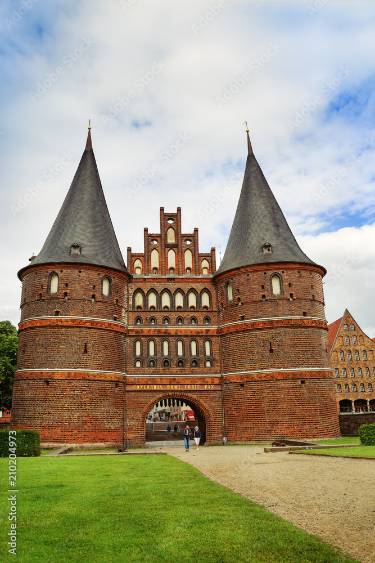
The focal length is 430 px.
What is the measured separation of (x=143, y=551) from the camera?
585 centimetres

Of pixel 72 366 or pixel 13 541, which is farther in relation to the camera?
pixel 72 366

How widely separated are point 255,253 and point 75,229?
11.3m

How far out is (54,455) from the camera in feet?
61.2

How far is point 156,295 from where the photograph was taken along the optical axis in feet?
91.8

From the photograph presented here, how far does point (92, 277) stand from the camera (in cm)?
2536

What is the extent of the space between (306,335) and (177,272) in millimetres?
9162

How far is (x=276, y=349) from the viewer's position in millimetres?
25031

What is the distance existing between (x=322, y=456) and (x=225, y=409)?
32.9ft

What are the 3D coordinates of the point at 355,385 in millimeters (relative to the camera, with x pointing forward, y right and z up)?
(48219, 18916, -11672)

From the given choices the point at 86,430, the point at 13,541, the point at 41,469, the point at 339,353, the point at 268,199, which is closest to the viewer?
the point at 13,541

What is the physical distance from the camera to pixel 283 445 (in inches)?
831

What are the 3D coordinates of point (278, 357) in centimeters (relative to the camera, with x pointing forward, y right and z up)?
(2488, 525, -442)

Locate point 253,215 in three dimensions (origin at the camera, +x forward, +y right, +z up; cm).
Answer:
(2889, 443, 442)

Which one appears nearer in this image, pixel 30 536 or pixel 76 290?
pixel 30 536

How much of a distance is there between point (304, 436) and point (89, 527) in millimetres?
19162

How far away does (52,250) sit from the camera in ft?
85.3

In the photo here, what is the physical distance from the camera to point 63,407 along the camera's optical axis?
22828 mm

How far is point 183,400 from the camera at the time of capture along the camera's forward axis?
27125mm

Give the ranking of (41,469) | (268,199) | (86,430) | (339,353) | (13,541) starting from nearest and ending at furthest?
1. (13,541)
2. (41,469)
3. (86,430)
4. (268,199)
5. (339,353)

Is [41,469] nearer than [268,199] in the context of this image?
Yes

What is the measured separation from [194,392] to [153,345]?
3.83 metres

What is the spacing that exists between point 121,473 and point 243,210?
68.8 feet
